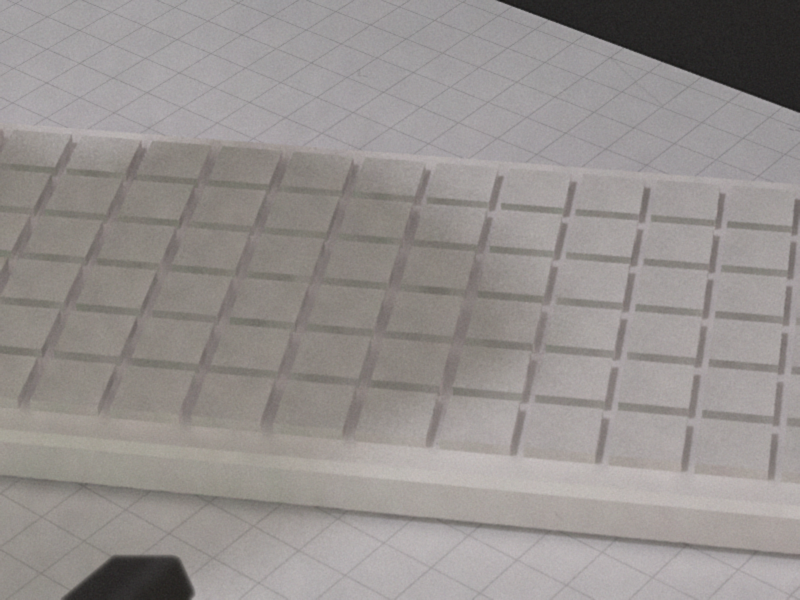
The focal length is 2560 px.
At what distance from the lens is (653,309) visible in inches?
24.07

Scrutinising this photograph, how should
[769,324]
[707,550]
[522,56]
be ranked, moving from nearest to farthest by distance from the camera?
[707,550], [769,324], [522,56]

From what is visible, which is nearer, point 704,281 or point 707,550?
point 707,550

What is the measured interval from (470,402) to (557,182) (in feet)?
0.304

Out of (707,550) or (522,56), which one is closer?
(707,550)

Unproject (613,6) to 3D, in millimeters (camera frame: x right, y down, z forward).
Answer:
(61, -84, 735)

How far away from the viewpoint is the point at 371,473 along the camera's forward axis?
570mm

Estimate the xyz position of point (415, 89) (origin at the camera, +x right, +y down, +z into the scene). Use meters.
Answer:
(0.004, -0.060, 0.725)

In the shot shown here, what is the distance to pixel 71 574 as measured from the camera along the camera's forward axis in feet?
1.851

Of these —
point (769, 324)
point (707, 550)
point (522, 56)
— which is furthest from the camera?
point (522, 56)

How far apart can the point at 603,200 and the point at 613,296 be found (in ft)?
0.135

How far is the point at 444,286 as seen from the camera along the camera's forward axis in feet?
2.031

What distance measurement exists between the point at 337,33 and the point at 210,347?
172 mm

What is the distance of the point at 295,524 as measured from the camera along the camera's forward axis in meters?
0.576

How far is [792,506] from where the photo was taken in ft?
1.823

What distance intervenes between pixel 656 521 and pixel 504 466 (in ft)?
0.117

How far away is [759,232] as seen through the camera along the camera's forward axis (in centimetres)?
63.4

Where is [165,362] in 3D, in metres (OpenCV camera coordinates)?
(-0.055, 0.015, 0.598)

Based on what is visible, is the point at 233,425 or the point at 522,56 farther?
the point at 522,56

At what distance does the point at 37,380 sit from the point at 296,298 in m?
0.065

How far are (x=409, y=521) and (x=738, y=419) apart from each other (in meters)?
0.078

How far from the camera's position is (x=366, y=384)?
1.947 ft

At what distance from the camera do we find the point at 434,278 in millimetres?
622
